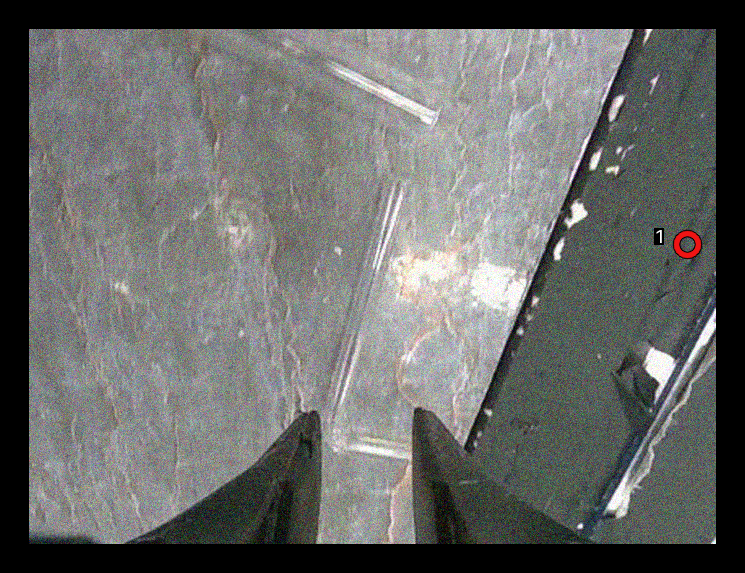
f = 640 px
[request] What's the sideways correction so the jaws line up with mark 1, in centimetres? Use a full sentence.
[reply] The side-to-side move that centers the gripper on mark 1 is 10.3cm right.
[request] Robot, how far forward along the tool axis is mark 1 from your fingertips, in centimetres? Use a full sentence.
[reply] Ignoring sideways offset, mark 1 is ahead of the fingertips along the tool axis by 7.4cm.
